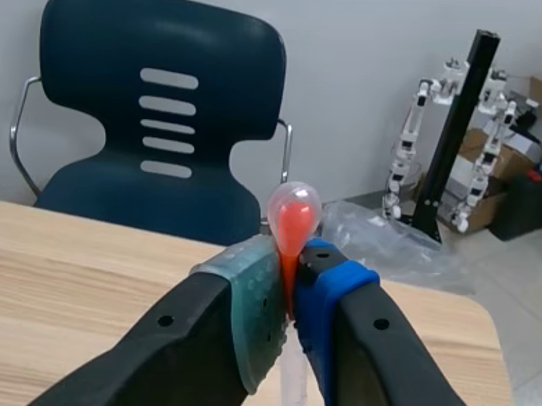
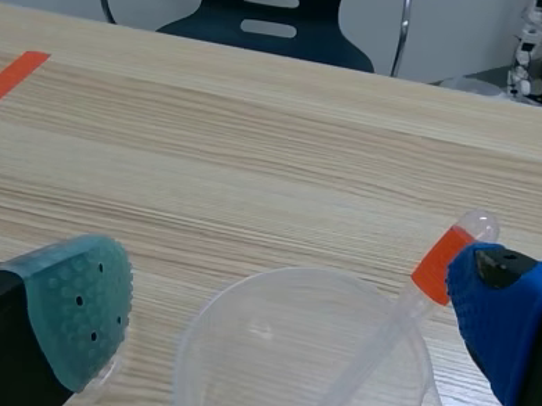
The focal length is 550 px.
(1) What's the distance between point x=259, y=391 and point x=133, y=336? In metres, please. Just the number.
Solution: 0.07
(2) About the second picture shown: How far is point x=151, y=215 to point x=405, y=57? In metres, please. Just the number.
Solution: 1.39
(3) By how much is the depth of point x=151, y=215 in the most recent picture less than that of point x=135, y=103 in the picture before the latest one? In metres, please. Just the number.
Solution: 0.80
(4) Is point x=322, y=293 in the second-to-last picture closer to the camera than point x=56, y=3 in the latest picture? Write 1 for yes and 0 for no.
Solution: 1
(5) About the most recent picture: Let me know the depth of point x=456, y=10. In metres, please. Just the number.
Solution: 1.51
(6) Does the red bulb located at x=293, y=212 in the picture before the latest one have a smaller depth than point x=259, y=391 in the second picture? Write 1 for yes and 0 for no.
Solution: 1
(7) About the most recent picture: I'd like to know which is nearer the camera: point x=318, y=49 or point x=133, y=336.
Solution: point x=133, y=336
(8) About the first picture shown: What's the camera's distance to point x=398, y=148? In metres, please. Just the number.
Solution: 1.74
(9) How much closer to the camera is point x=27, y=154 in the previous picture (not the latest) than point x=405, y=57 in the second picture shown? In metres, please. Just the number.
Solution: 0.33
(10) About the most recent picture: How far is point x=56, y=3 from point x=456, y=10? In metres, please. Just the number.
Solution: 1.02
